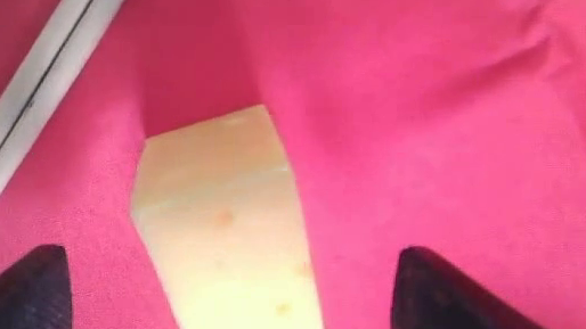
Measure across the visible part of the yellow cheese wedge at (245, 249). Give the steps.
True span: about 3.1 cm
Edges: (158, 275), (304, 232)
Span in the image = sqrt((304 - 158)^2 + (275 - 232)^2) = 152 px
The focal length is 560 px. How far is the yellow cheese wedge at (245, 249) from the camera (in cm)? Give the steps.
Depth = focal length * true span / span in the image = 560 * 3.1 / 152 = 11.4 cm
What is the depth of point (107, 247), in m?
0.150
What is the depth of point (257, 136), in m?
0.126
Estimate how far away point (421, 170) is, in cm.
14.9
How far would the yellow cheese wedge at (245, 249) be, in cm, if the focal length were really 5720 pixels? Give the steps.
Depth = focal length * true span / span in the image = 5720 * 3.1 / 152 = 116.7 cm
